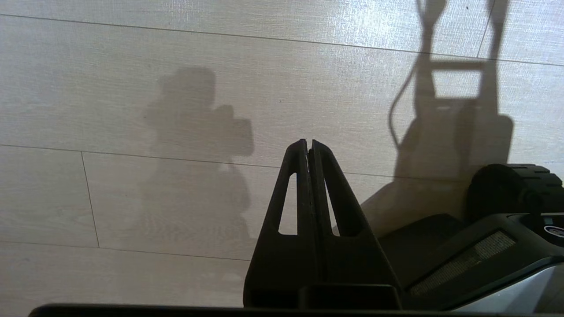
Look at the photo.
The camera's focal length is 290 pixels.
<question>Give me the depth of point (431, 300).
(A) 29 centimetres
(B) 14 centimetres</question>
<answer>(A)</answer>
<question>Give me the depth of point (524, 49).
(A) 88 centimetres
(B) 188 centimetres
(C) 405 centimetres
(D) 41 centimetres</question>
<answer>(D)</answer>
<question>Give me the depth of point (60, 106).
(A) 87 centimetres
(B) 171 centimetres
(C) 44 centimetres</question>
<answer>(C)</answer>
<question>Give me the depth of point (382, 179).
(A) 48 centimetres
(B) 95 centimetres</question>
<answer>(A)</answer>
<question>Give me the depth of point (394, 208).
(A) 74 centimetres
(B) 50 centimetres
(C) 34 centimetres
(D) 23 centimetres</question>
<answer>(B)</answer>
